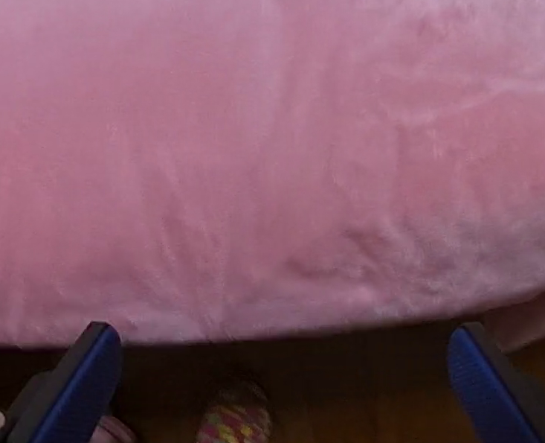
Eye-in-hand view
[request] What is the distance between the camera and the patterned sock at pixel (236, 426)? Give it in inches.
[reply] Estimated at 27.6 in.
[request] What is the Euclidean distance between the patterned sock at pixel (236, 426) and the spot at (228, 307)? Give it in inches.
[reply] My estimate is 18.9 in.
[request] camera to the spot at (175, 270) distance pls
Give it in inches.
[reply] The camera is 12.1 in from the spot at (175, 270).
[request] Guess how far the pink plush-covered bed at pixel (210, 47) is from the lens. Give it in inches.
[reply] The depth is 12.6 in.
[request] Guess how far the spot at (220, 153) is from the lens. Give it in inches.
[reply] The spot at (220, 153) sits about 12.0 in away.
